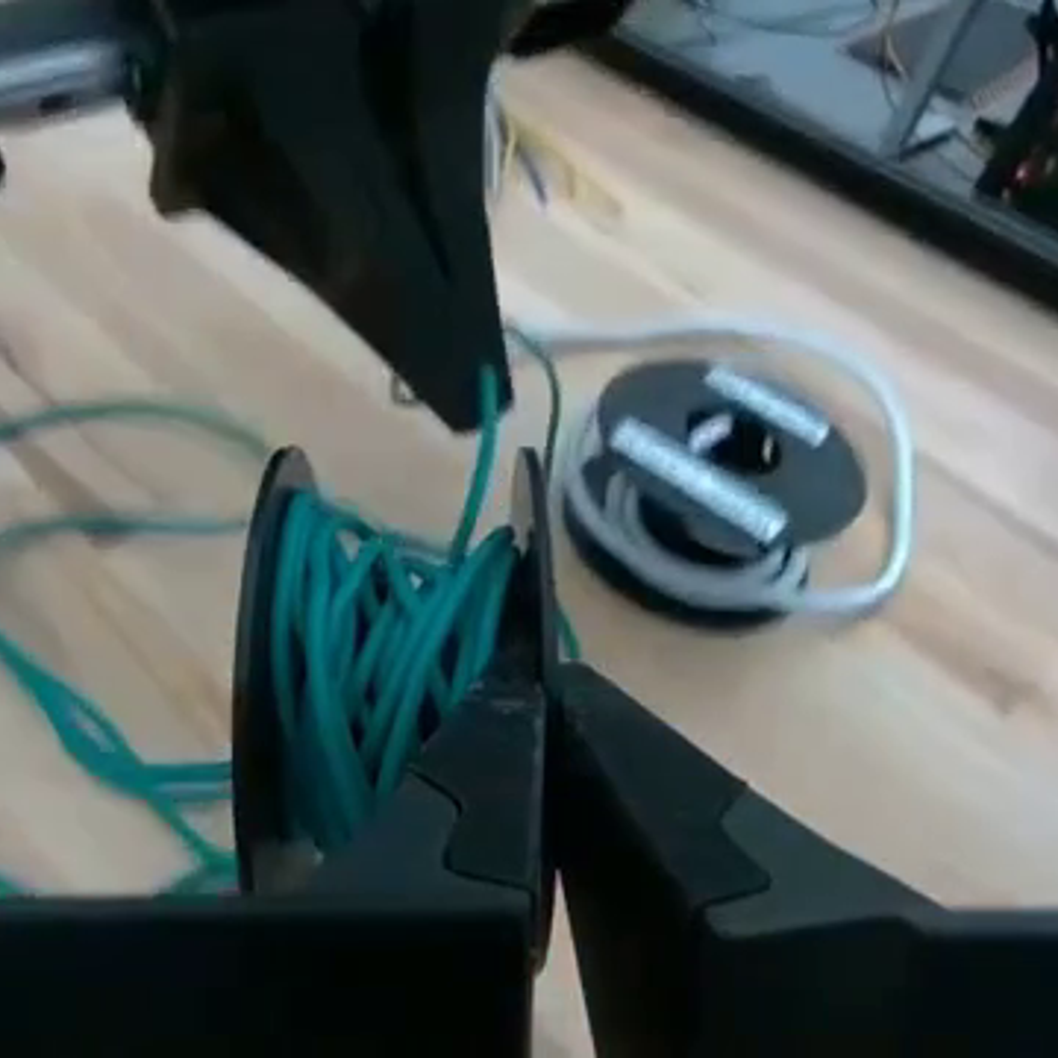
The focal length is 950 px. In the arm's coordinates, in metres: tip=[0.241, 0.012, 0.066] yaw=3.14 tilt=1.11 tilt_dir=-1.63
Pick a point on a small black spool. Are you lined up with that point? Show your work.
Small black spool: pixel (794, 465)
Going straight down, the gripper lands at: (461, 951)
Offset right in the image ≈ 0.079 m
Offset up in the image ≈ 0.109 m
Image right, in the arm's axes = (cos(yaw), sin(yaw)) = (cos(3.14), sin(3.14)) = (-1.000, 0.002)
Image up, in the arm's axes = (-sin(yaw), cos(yaw)) = (-0.002, -1.000)
Move = offset right · image right + offset up · image up = 0.079 · (-1.000, 0.002) + 0.109 · (-0.002, -1.000) = (-0.079, -0.109) m
Goal = tip + move = (0.241, 0.012) + (-0.079, -0.109) = (0.162, -0.097) m
Distance to move = √((-0.079)² + (-0.109)²) = 0.135 m
Lined up (within 0.02 m)? 0.135 ≥ 0.02, so no
